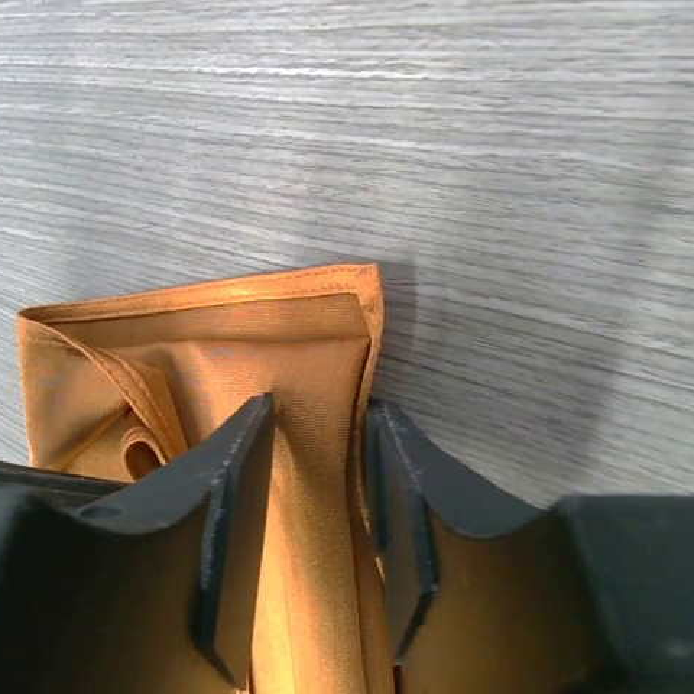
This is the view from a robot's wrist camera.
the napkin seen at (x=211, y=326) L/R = left
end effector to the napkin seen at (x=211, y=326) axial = 0.038 m
